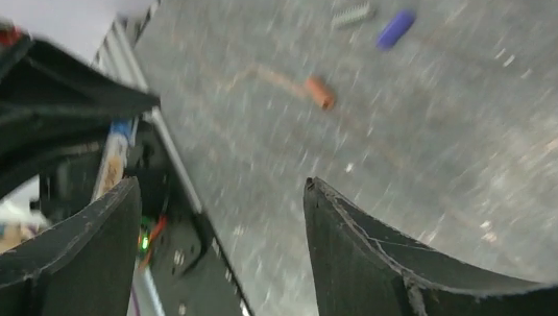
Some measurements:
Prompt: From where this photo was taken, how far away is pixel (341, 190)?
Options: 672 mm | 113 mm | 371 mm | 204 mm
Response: 371 mm

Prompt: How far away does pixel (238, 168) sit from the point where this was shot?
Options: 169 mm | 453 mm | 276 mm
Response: 453 mm

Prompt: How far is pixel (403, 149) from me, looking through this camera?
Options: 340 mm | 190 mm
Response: 340 mm

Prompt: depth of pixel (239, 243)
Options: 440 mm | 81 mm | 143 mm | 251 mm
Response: 440 mm

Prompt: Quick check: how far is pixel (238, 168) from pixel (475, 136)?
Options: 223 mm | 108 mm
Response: 223 mm

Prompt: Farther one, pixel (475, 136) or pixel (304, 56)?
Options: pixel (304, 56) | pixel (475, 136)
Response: pixel (304, 56)

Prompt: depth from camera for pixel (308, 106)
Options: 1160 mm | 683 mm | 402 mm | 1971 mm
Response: 402 mm

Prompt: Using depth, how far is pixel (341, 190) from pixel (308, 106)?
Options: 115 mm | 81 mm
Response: 81 mm

